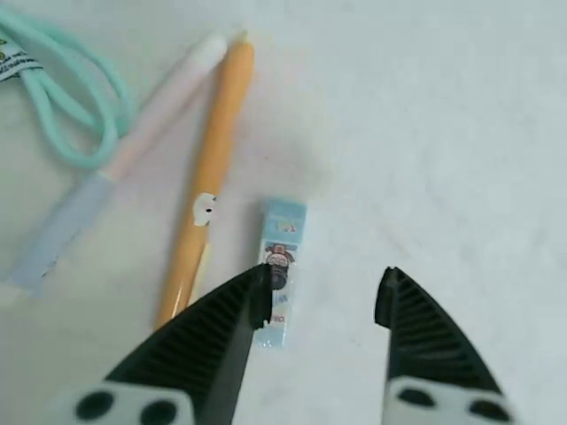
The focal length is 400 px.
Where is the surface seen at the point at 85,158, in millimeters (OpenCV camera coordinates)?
(-89, -23, 172)

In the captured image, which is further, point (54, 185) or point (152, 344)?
point (54, 185)

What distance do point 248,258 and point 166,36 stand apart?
4.02 inches

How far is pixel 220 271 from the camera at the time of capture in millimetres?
179

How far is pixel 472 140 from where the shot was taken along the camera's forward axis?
0.596 ft

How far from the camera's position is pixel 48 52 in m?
0.170

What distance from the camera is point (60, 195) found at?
0.174 metres

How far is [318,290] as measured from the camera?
0.597 feet

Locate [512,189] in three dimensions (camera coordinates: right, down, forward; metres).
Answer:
(0.101, -0.011, 0.184)

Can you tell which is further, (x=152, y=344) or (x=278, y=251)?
(x=278, y=251)

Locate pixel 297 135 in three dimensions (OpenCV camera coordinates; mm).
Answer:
(2, -34, 178)

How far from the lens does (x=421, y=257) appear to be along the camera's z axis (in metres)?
0.183

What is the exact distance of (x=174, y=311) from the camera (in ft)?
0.574

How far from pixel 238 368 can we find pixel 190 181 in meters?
0.094

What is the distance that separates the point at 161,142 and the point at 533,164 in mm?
168

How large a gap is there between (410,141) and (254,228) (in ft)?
0.265

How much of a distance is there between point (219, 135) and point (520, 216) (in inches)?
5.56

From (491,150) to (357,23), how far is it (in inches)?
3.27

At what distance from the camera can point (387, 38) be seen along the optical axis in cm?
17.7

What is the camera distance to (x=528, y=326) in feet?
0.614
